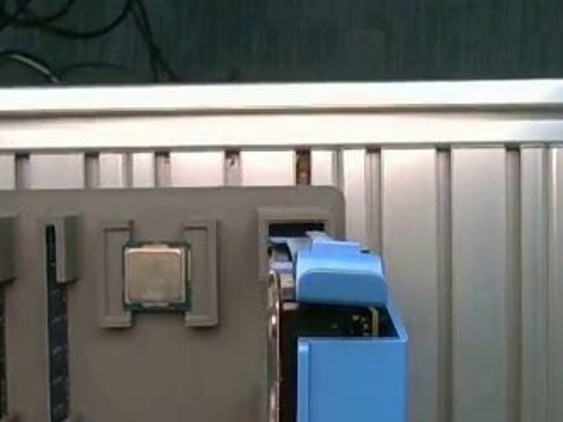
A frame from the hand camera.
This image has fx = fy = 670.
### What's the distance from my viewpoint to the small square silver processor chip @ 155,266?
Approx. 36.2 cm

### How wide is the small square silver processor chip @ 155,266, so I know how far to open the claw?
Approx. 3.4 cm

